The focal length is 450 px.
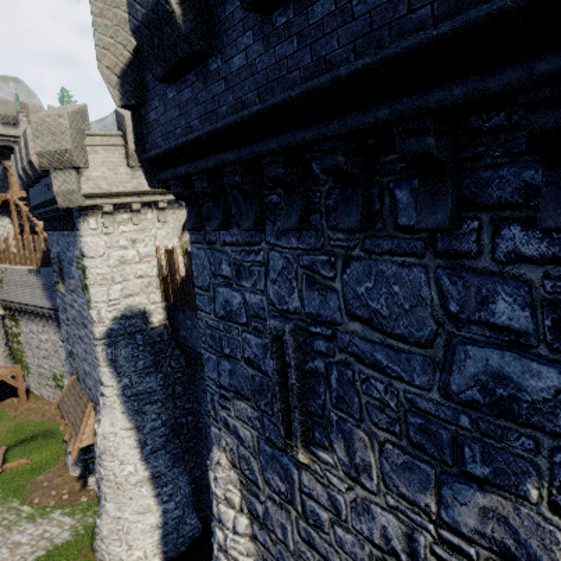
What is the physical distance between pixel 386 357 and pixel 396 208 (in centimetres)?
147

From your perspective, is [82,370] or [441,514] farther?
[82,370]

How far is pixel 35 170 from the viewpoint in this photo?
17.8m

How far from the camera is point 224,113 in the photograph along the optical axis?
526 centimetres

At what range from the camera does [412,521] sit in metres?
4.44

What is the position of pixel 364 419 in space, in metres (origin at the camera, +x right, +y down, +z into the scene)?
(0.92, 1.48, 4.82)

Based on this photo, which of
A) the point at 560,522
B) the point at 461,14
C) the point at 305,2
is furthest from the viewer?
the point at 305,2

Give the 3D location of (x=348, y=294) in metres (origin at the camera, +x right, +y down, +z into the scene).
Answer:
(0.74, 0.13, 4.67)

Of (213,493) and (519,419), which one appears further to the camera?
(213,493)

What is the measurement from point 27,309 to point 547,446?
37271 millimetres

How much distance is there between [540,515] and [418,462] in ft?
3.84

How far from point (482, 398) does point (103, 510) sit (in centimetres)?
1912

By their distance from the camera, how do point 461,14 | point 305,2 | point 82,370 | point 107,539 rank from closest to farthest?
point 461,14 < point 305,2 < point 107,539 < point 82,370

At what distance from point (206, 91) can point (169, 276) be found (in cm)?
1242

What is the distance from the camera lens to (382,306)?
14.0 feet

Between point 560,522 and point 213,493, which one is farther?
point 213,493

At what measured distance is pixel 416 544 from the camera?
14.6ft

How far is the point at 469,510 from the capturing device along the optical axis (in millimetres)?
3802

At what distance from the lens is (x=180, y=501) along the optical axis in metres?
19.3

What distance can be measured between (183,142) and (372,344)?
3889 mm

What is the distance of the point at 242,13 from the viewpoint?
4.56 metres

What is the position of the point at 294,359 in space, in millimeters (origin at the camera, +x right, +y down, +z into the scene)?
(206, 971, 5645)

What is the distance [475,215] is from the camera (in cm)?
323
